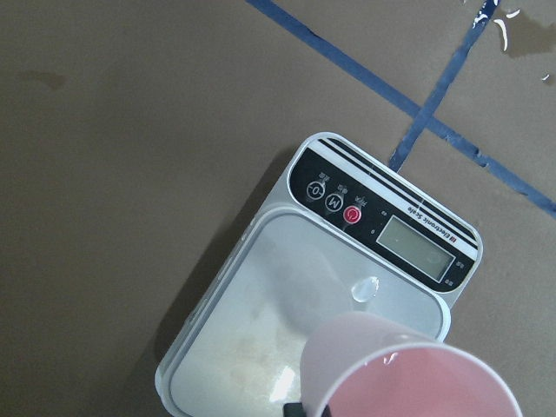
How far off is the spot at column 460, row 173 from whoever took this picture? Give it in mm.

The spot at column 460, row 173 is at a depth of 293 millimeters.

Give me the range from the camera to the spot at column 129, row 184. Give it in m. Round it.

The depth of the spot at column 129, row 184 is 0.26 meters.

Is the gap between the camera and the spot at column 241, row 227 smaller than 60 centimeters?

yes

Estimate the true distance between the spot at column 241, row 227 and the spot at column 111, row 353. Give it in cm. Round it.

The distance of the spot at column 241, row 227 from the spot at column 111, row 353 is about 12 centimeters.

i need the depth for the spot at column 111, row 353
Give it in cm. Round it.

The range from the camera to the spot at column 111, row 353 is 27 centimeters.

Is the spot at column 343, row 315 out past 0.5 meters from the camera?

no

